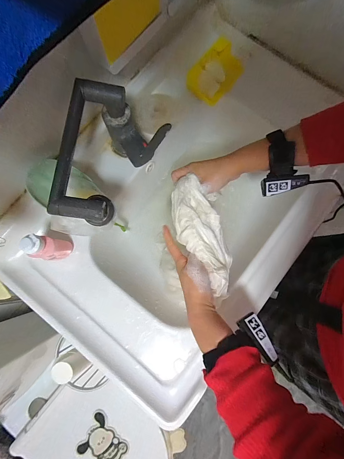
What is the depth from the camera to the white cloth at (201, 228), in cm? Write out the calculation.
Edges: (186, 175), (221, 298)
Physical size across the line of sight ≈ 21.7 cm
Apparent size = √((221 − 186)² + (298 − 175)²) = 128 px
Focal length ≈ 230 px
Distance from the camera = focal length × physical size / apparent size = 230 × 21.7 / 128 = 39.0 cm
